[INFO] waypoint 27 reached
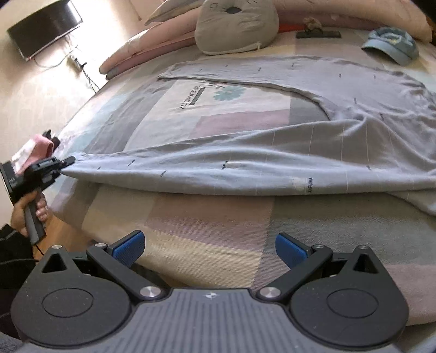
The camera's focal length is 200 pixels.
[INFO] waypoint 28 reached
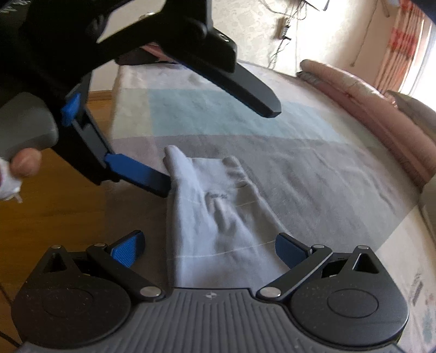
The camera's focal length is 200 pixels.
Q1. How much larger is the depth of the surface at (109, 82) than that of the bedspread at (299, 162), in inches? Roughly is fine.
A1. about 34 in

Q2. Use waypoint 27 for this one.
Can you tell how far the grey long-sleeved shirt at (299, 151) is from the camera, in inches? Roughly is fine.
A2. about 9 in

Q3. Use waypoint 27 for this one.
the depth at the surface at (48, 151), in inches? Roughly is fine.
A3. about 26 in

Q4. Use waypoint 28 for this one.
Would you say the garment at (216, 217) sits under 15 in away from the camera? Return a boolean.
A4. true

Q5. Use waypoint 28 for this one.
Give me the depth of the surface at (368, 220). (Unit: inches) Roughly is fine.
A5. about 9 in

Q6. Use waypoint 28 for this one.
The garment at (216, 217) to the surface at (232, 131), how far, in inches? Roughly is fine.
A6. about 7 in

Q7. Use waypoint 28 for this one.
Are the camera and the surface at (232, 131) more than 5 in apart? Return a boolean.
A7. true

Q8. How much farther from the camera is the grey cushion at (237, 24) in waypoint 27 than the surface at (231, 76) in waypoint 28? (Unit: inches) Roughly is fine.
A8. 17 in

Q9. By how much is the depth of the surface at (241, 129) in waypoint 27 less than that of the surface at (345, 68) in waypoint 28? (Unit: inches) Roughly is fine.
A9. 52 in

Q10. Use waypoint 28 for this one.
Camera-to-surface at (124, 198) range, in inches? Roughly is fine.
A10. about 7 in

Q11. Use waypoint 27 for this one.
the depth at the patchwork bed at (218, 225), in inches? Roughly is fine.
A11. about 9 in

